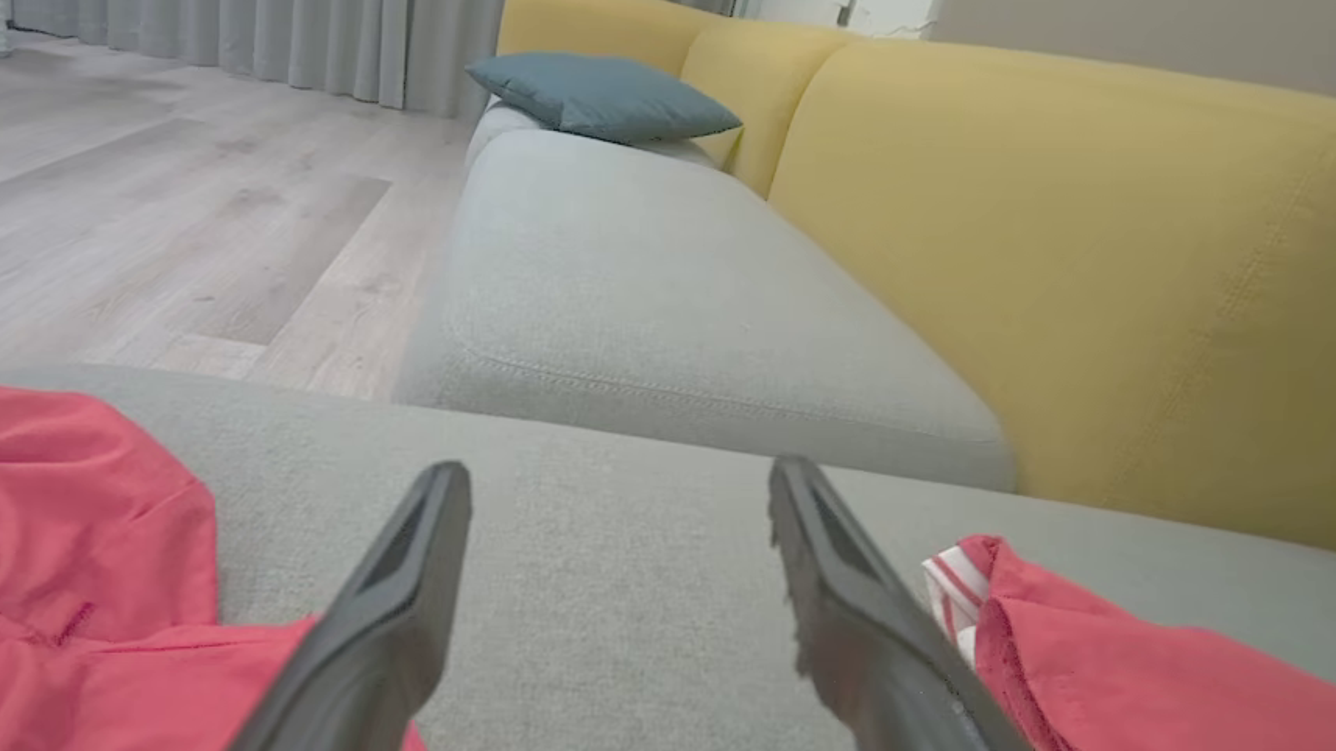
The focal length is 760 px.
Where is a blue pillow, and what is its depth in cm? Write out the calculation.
Location: (604, 97)
Edge pixels: (468, 70), (740, 124)
Size in the image = sqrt((740 - 468)^2 + (124 - 70)^2) = 277 px
Real size: about 64.5 cm
Depth = focal length * real size / size in the image = 760 * 64.5 / 277 = 177.0 cm
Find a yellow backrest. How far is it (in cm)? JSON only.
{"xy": [1199, 260], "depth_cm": 60.0}
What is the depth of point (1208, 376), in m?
0.60
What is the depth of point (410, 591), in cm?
8.0
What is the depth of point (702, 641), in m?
0.30
